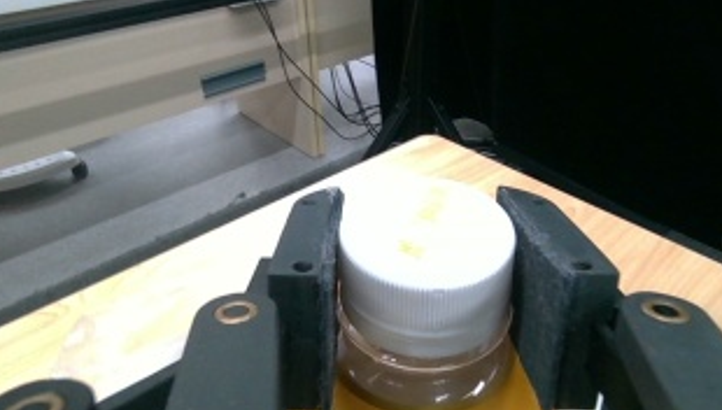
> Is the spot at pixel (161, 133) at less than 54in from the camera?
no
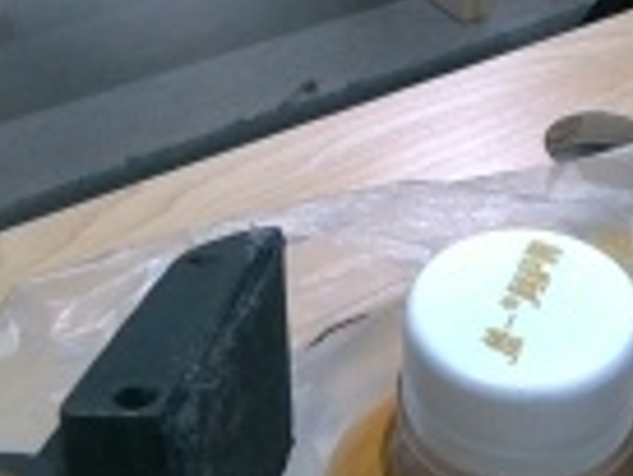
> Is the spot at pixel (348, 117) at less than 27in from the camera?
yes
